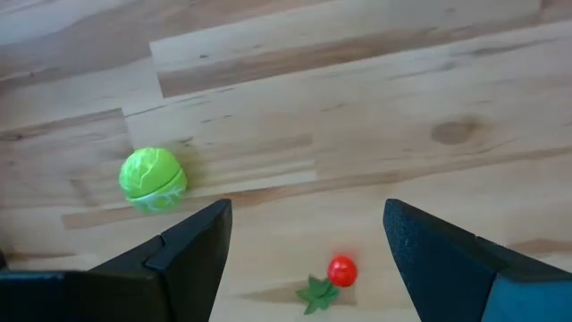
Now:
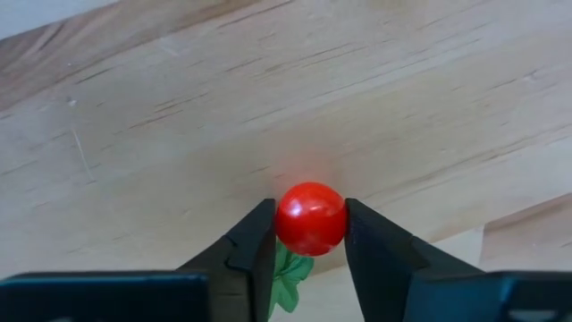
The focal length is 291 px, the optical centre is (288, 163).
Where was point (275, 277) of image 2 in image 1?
[319, 297]
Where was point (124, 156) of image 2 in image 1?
[276, 228]
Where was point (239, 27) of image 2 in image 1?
[326, 196]
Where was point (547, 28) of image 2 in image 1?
[452, 214]
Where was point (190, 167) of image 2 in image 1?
[297, 237]
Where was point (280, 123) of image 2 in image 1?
[333, 229]
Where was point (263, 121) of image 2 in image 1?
[327, 227]
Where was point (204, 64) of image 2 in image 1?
[311, 205]
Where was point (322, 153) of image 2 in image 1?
[349, 244]
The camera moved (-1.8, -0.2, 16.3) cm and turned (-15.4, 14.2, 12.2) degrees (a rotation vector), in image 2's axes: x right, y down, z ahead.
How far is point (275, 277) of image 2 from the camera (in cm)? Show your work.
Match in image 1: (319, 297)
Lens distortion: small
Without the rotation = (319, 297) rotated by (15.4, -14.2, -12.2) degrees = (265, 209)
Parallax in y = 209 - 277 = -68 px
Pixels from centre = 209 - 163 = 46 px
Depth = (focal length × move down - pixels from centre × move ahead) / parallax = (291 × (-0.2) - 46 × 16.3) / (-68) = (-58.2 - 749.8) / (-68) = -808 / (-68) = 11.9 cm
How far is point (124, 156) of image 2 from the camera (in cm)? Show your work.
Match in image 1: (276, 228)
Lens distortion: small
Without the rotation = (276, 228) rotated by (15.4, -14.2, -12.2) degrees = (209, 159)
Parallax in x = 209 - 124 = 85 px
Pixels from centre = 209 - 288 = -79 px
Depth = (focal length × move right - pixels from centre × move ahead) / parallax = (291 × (-1.8) - (-79) × 16.3) / 85 = (-523.8 - (-1287.7)) / 85 = 763.9 / 85 = 9.0 cm
